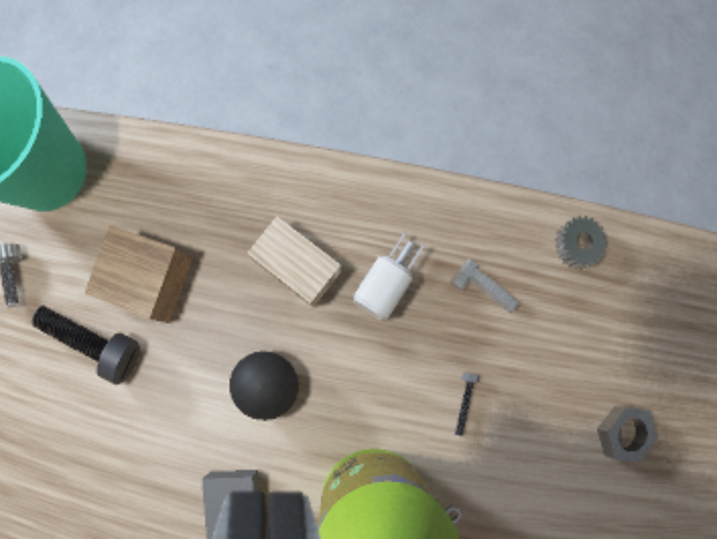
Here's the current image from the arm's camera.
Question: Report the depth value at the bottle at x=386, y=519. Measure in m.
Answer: 0.230m

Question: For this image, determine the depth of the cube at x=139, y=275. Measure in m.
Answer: 0.332m

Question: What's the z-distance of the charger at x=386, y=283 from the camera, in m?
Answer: 0.343m

